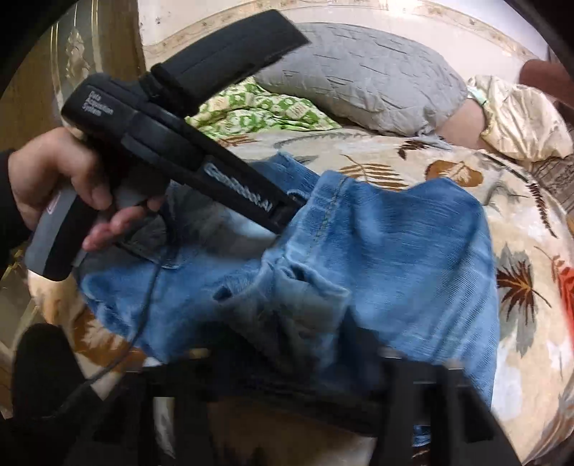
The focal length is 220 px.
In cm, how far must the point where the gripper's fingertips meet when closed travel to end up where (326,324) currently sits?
3.4

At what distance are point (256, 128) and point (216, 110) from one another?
0.116 meters

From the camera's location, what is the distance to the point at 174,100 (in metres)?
0.065

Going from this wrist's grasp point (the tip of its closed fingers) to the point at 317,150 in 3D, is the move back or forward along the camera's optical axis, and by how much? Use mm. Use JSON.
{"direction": "forward", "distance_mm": 234}

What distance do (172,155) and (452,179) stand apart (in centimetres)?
39.1

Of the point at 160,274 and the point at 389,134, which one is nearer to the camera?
the point at 160,274

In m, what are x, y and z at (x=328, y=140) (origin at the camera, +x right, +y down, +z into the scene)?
(0.077, -0.224, 0.399)

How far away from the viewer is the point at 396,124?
38.0cm

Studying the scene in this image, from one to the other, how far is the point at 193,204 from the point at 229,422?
176 millimetres

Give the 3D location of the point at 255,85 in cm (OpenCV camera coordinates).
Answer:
(-9.7, -46.0, 47.7)

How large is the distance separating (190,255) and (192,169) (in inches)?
4.34

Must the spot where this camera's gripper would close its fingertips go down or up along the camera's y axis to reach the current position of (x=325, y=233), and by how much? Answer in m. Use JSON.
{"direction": "up", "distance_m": 0.047}

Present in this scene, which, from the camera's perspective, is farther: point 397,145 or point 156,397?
point 397,145

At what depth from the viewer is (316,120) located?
46.5cm

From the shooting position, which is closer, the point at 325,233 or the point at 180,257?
the point at 325,233

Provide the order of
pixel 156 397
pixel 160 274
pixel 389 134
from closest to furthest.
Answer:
pixel 156 397
pixel 160 274
pixel 389 134

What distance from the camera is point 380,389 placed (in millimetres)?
62

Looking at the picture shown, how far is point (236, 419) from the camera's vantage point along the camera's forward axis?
0.100 m

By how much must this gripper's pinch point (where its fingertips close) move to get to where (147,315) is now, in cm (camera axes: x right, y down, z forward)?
(-10.5, 1.0, 0.2)

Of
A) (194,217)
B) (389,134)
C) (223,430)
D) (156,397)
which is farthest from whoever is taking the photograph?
(389,134)

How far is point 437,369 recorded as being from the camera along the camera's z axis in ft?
0.204

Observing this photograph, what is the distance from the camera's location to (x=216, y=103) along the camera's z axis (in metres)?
0.429

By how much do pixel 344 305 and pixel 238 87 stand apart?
0.599 m

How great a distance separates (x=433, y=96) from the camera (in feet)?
1.128

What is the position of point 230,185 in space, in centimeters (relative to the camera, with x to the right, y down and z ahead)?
(-2.2, -2.5, 7.7)

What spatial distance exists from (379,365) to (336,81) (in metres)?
0.552

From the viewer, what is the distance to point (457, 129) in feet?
1.390
